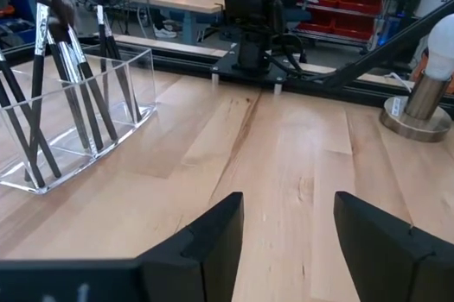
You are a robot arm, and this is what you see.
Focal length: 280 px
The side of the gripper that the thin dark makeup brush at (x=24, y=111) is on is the left.
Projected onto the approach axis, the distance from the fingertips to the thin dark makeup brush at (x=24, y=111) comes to 106 mm.
